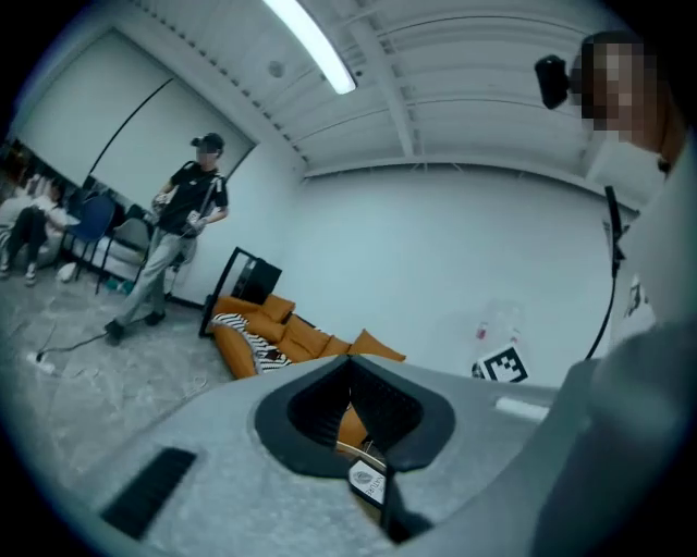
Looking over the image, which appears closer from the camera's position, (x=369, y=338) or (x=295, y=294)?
(x=369, y=338)

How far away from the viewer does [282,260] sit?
7.279 feet

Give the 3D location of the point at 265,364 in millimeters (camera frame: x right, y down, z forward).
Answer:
(-566, 618, 960)

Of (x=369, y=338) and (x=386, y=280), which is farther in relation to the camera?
(x=386, y=280)

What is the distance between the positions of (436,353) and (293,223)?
8.100ft

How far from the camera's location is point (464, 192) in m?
1.337

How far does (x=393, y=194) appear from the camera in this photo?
1739mm

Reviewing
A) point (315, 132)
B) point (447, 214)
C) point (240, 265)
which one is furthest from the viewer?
point (315, 132)

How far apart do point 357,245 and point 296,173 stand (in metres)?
2.026

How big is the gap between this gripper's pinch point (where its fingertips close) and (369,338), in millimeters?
1215

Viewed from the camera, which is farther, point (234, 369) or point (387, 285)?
point (387, 285)

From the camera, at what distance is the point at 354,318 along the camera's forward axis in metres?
1.418

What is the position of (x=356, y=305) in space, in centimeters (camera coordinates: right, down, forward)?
(7.2, 27.9, 145.9)

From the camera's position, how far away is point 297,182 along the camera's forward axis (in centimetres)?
267.0

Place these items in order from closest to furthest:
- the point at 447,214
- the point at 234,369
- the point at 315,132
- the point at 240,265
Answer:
1. the point at 234,369
2. the point at 447,214
3. the point at 240,265
4. the point at 315,132

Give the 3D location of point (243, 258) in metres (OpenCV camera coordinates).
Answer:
(-1.165, -0.177, 1.632)

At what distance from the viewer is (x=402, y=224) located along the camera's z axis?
1.543 m

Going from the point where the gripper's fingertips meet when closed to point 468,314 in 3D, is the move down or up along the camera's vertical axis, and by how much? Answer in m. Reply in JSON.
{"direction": "down", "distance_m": 0.240}

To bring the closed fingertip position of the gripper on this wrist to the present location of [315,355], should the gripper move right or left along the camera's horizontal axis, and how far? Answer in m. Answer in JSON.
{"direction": "left", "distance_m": 0.275}

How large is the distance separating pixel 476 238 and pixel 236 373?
2.133 m

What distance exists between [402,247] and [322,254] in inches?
35.75

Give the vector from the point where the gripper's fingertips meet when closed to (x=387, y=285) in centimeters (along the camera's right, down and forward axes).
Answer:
(32.5, 4.4, 128.3)

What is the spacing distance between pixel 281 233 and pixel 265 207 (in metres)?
0.501

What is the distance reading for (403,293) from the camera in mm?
1301

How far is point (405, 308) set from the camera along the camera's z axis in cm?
124.7

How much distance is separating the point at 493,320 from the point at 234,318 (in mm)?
2117

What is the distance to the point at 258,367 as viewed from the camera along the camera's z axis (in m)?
0.908
